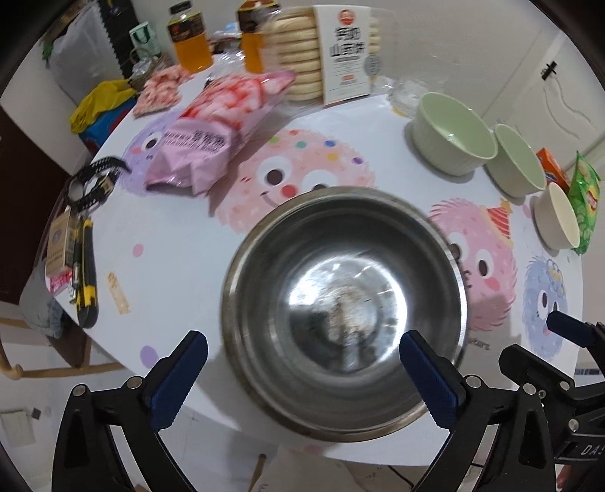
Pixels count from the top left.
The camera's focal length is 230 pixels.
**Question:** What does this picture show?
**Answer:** It shows a large metal bowl on a white table with cartoon monster faces, with snacks, smaller bowls and other items around it and black robot grippers in front.

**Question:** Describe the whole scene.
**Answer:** A round white table decorated with colorful cartoon faces holds a big empty metal bowl in the middle. Around it are a pink snack bag, a pack of pale round food, bottles of orange liquid, some pale green bowls and a black and yellow cutter. Black robot gripper parts reach in from the bottom and right edges.

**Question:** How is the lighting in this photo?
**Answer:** Fairly bright, with glare inside the metal bowl.

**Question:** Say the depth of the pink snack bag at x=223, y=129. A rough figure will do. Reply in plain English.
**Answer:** Estimated at 19 cm.

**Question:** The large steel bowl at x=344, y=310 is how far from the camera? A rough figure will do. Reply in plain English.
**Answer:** Depth: 22 cm.

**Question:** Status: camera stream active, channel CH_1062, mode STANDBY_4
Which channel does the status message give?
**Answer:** The channel is CH_1062.

